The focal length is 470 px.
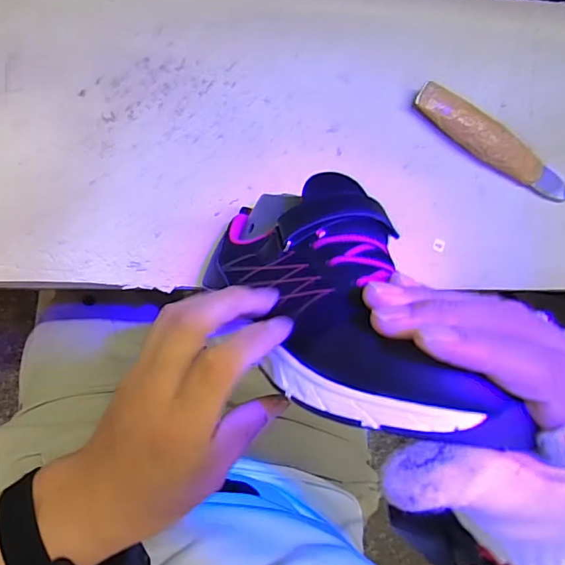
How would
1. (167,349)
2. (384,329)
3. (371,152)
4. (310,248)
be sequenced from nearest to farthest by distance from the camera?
1. (384,329)
2. (167,349)
3. (310,248)
4. (371,152)

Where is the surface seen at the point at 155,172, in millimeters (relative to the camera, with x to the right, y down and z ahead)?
(-102, -88, 359)

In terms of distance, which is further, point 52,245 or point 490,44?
point 490,44

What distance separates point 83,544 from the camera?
0.244 meters

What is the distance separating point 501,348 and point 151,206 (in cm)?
26.4

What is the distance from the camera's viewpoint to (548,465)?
19.9 cm

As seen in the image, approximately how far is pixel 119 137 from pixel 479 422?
0.303 metres

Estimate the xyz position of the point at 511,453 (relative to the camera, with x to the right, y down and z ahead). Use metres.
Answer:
(0.087, 0.067, 0.207)

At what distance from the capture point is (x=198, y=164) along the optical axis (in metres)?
0.371

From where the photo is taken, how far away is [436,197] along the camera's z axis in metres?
0.437

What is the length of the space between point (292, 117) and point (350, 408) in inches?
10.44

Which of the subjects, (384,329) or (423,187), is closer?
(384,329)

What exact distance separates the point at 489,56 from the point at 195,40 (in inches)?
10.36

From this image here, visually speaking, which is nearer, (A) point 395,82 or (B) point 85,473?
(B) point 85,473

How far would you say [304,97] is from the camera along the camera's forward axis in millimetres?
399

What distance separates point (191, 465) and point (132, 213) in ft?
0.661

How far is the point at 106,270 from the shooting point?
1.155ft

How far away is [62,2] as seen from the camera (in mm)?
333

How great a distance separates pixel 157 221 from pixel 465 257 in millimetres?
267

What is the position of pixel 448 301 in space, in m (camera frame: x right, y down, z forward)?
(0.066, 0.007, 0.210)

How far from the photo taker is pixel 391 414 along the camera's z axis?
20.4 cm

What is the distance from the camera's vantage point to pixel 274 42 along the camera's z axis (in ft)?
1.286

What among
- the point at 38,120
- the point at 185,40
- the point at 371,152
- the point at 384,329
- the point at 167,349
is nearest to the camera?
the point at 384,329
